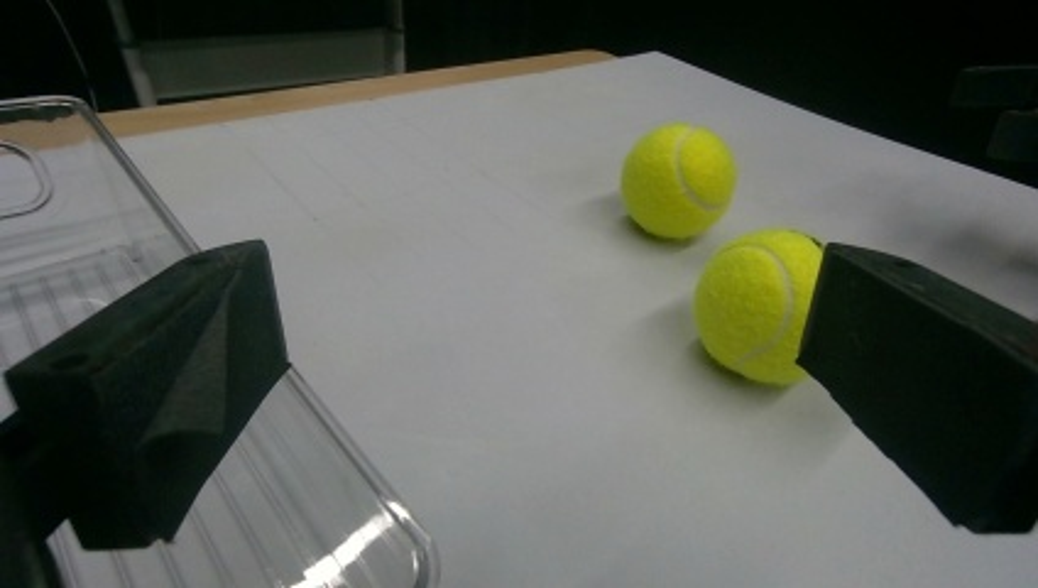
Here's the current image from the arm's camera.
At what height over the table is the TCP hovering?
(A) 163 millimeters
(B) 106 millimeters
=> (B)
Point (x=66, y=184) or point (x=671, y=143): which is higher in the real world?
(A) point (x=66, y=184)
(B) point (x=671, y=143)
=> (B)
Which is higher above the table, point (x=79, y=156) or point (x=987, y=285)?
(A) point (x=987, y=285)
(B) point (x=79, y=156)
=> (B)
